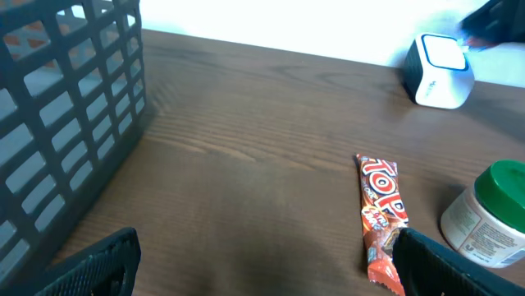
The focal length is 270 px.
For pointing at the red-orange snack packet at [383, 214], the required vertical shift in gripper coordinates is down.
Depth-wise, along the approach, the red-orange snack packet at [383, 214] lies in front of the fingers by 14.2 centimetres.
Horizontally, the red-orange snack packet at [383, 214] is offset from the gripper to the right.
